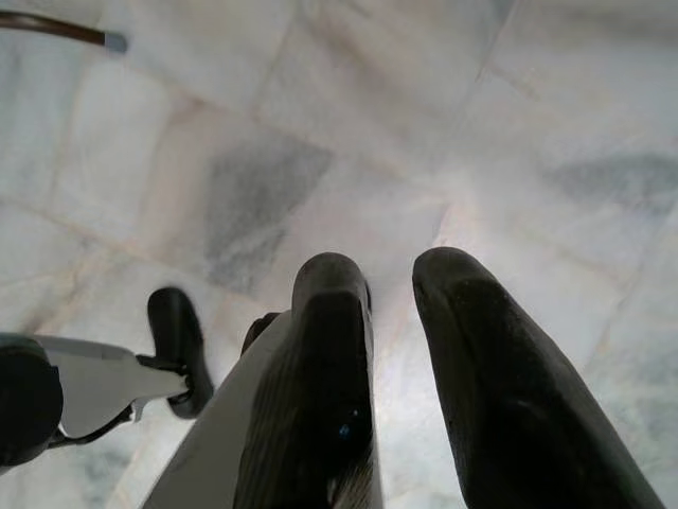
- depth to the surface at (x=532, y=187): 61 centimetres.
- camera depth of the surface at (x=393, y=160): 62 centimetres.
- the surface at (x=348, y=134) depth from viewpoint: 62 centimetres.
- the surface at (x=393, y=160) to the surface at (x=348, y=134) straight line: 8 centimetres.
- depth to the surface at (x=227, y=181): 64 centimetres.
